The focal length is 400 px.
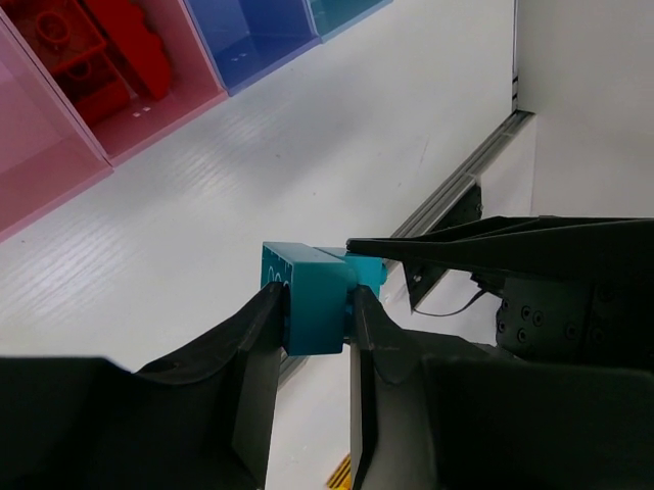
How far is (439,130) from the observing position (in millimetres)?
515

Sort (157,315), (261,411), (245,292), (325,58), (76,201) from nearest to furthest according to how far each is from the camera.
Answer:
(261,411) < (76,201) < (157,315) < (325,58) < (245,292)

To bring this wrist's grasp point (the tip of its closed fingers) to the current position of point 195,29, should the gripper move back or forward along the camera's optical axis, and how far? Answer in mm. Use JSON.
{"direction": "forward", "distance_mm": 54}

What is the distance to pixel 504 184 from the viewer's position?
2.279 ft

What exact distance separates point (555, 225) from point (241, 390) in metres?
0.133

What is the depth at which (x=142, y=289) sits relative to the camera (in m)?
0.311

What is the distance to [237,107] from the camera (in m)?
0.311

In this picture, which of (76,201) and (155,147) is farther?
(155,147)

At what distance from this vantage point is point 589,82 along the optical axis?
59.4cm

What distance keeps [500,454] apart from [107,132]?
9.80 inches

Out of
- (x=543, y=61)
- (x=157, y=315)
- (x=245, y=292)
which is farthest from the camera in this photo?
(x=543, y=61)

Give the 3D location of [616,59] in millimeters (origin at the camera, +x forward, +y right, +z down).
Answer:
(550, 401, -262)

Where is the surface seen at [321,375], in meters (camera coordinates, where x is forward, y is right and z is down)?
(0.519, -0.007, 0.164)

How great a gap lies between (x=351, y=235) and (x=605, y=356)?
345mm

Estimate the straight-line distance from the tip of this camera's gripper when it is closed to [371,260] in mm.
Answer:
26

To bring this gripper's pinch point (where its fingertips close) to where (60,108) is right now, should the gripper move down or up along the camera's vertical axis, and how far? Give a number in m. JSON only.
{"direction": "up", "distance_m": 0.079}

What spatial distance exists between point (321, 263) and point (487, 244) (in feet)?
0.187

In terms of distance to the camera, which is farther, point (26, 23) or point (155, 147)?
point (155, 147)

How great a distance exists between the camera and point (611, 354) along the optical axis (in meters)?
0.130

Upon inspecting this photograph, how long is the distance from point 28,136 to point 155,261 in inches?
4.69

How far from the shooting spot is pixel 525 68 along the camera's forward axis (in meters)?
0.642

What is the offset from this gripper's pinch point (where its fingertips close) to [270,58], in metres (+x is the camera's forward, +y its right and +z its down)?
(0.094, -0.029, -0.133)

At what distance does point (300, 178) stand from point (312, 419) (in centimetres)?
34.1

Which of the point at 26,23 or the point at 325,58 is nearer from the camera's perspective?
the point at 26,23

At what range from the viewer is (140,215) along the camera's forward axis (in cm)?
29.0

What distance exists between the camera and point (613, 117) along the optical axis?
1.982 ft

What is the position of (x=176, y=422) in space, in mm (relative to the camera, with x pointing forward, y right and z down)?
(53, -20, 23)
